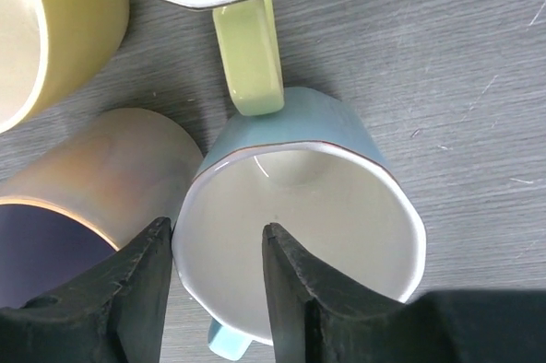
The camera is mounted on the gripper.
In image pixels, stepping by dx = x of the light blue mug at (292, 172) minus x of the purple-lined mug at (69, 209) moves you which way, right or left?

right

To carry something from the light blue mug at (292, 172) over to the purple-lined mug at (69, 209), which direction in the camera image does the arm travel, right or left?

left

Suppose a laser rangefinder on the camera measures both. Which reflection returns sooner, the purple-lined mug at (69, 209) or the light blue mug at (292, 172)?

the purple-lined mug

